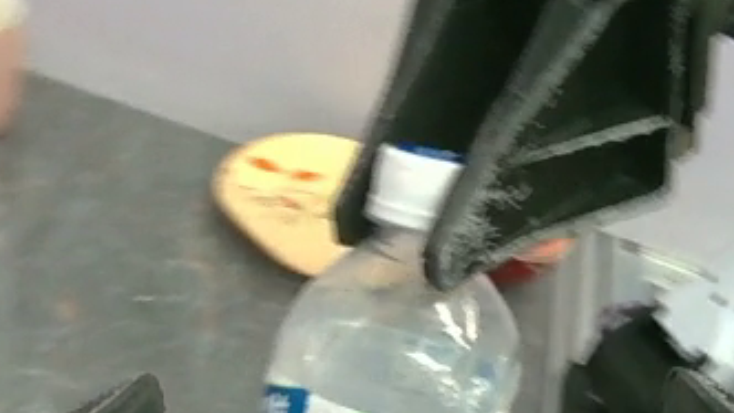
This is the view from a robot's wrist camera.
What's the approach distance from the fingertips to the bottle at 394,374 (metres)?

0.040 m.

